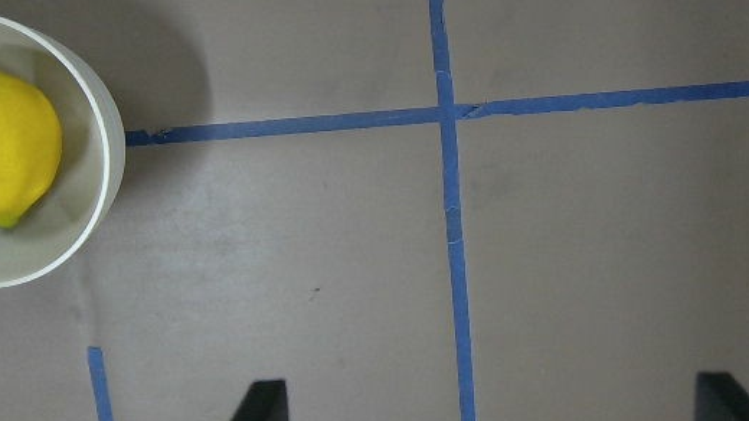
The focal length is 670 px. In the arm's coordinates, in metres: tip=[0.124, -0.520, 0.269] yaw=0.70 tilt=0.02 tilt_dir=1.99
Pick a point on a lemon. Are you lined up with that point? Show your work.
Lemon: pixel (18, 124)
Going straight down, the gripper lands at: (455, 201)
Error right in the picture ~ -0.246 m
Error up in the picture ~ 0.058 m
Picture right, in the arm's axes = (cos(yaw), sin(yaw)) = (cos(0.70), sin(0.70)) = (0.765, 0.644)
Picture up, in the arm's axes = (-sin(yaw), cos(yaw)) = (-0.644, 0.765)
Move = error right * picture right + error up * picture up = -0.246 * (0.765, 0.644) + 0.058 * (-0.644, 0.765) = (-0.226, -0.114) m
Goal = tip + move = (0.124, -0.520) + (-0.226, -0.114) = (-0.102, -0.634) m
Length of the move = sqrt((-0.226)**2 + (-0.114)**2) = 0.253 m
Lined up (within 0.02 m)? 0.253 >= 0.02, so no
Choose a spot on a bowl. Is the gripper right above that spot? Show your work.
Bowl: pixel (20, 254)
Going straight down, the gripper lands at: (455, 201)
Error right in the picture ~ -0.257 m
Error up in the picture ~ -0.018 m
Picture right, in the arm's axes = (cos(yaw), sin(yaw)) = (cos(0.70), sin(0.70)) = (0.765, 0.644)
Picture up, in the arm's axes = (-sin(yaw), cos(yaw)) = (-0.644, 0.765)
Move = error right * picture right + error up * picture up = -0.257 * (0.765, 0.644) + (-0.018) * (-0.644, 0.765) = (-0.185, -0.179) m
Goal = tip + move = (0.124, -0.520) + (-0.185, -0.179) = (-0.061, -0.699) m
Length of the move = sqrt((-0.185)**2 + (-0.179)**2) = 0.257 m
Lined up (within 0.02 m)? 0.257 >= 0.02, so no
